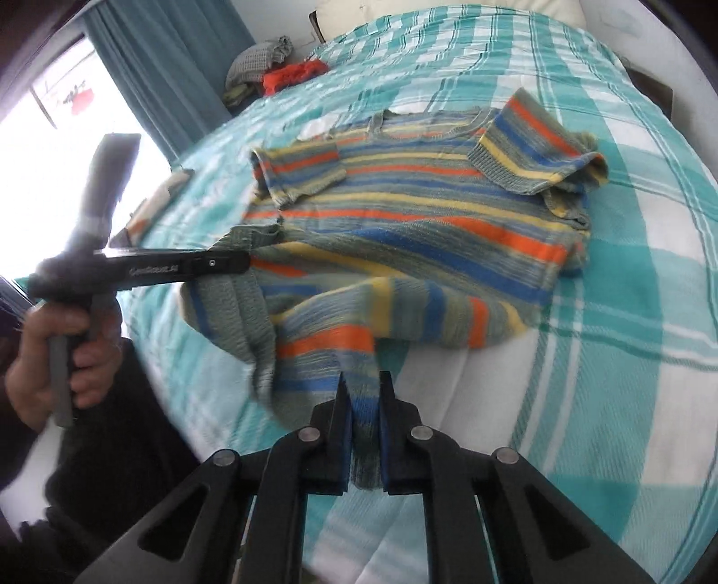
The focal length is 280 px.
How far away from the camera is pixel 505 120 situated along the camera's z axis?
18.7cm

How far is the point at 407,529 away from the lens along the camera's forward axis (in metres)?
0.11

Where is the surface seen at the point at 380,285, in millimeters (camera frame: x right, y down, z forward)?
(8, -10, 127)

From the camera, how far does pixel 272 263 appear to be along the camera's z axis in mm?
198

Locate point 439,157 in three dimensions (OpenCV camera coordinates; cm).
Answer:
(8.1, -15.9, 25.2)

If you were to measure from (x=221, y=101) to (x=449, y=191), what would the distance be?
2252 mm

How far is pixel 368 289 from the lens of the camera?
12.6cm

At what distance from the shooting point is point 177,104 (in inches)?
48.42

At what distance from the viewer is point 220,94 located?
5.024ft

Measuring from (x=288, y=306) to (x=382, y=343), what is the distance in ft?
0.23

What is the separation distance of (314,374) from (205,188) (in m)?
0.54

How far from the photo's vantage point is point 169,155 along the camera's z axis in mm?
1454

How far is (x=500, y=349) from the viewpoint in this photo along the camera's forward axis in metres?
0.14

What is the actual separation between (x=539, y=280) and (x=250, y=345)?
18.7 cm

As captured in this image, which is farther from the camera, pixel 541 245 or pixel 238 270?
pixel 238 270

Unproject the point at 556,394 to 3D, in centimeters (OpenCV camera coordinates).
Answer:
(10.6, 4.7, 11.7)

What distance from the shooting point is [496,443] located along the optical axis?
118 millimetres

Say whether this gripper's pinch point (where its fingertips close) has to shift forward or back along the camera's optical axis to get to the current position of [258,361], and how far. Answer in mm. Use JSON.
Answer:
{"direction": "forward", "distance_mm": 41}

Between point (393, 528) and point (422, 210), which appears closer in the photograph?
point (393, 528)

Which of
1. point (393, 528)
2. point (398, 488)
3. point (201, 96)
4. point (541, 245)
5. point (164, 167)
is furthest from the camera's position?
point (164, 167)

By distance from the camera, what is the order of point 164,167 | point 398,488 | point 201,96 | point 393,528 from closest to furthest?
point 398,488 → point 393,528 → point 201,96 → point 164,167

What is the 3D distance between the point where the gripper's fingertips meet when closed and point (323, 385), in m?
0.03

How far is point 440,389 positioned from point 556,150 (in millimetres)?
223

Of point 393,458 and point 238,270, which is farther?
point 238,270

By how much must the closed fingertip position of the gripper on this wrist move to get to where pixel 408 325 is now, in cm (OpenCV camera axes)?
(2.2, -2.8, 0.9)

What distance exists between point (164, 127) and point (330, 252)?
218.3 centimetres

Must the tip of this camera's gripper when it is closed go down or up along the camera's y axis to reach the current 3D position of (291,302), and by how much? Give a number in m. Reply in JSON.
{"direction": "up", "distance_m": 0.040}
